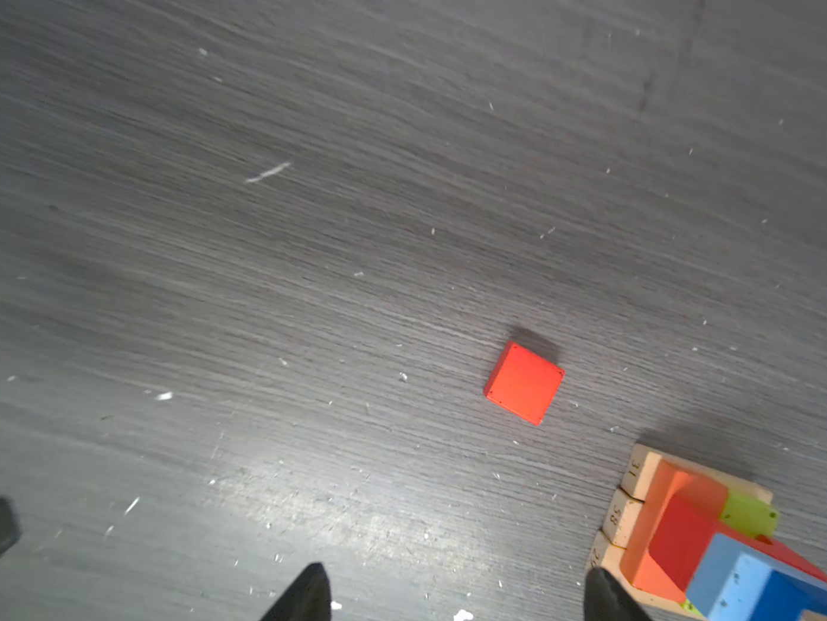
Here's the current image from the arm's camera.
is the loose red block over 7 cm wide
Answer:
No.
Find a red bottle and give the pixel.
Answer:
Not in view.
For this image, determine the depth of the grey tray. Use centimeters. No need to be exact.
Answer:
Grey tray not visible.
